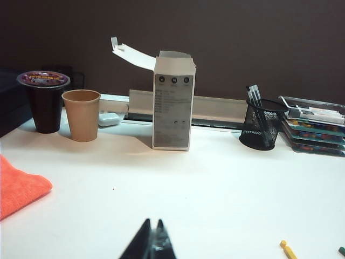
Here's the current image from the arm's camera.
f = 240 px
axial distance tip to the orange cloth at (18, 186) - 8.2 in
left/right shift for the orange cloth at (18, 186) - Left: 8.8 in
